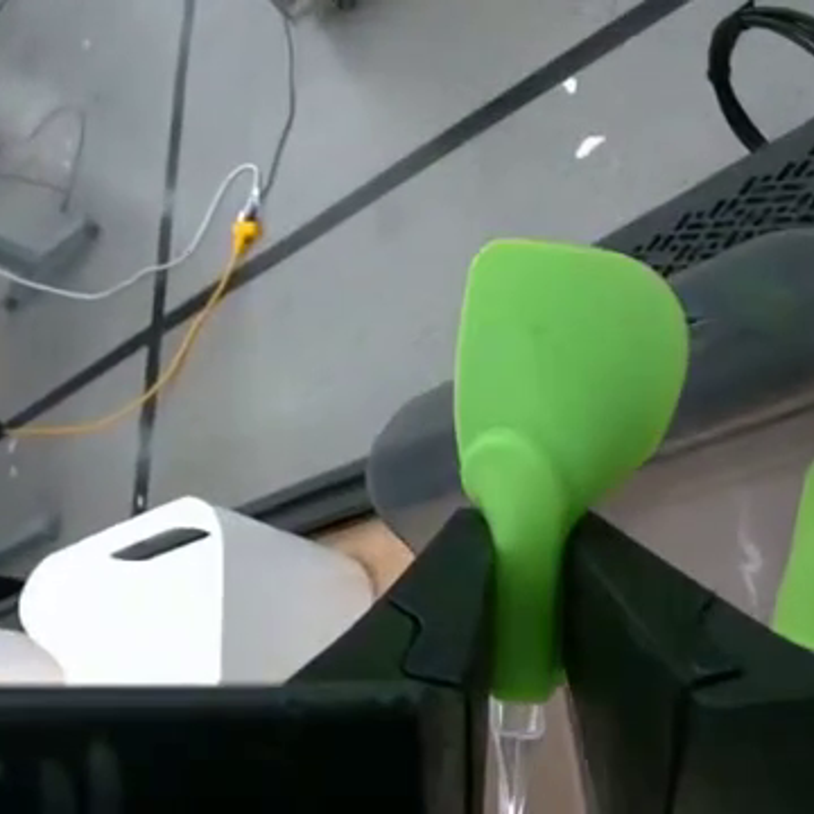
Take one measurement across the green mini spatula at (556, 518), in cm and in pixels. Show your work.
Physical span ≈ 5.8 cm
Endpoints: (540, 701), (581, 248)
Apparent span = √((581 - 540)² + (701 - 248)²) = 455 px
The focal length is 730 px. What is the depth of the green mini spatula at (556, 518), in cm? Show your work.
Distance = focal length × physical span / apparent span = 730 × 5.8 / 455 = 9.3 cm
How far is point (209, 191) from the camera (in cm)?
216.6
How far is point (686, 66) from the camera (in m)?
1.263
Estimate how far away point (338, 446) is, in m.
1.499
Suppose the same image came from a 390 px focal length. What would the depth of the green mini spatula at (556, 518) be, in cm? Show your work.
Distance = focal length × physical span / apparent span = 390 × 5.8 / 455 = 5.0 cm
